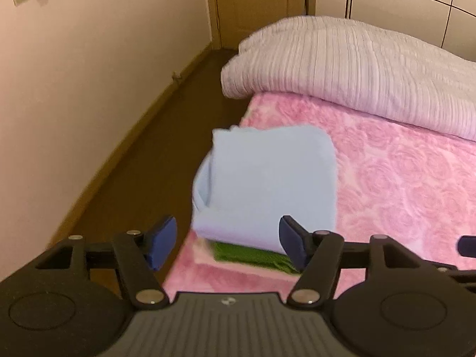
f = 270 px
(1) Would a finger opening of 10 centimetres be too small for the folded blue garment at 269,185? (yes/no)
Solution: yes
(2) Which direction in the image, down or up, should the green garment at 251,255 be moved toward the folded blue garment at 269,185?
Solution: up
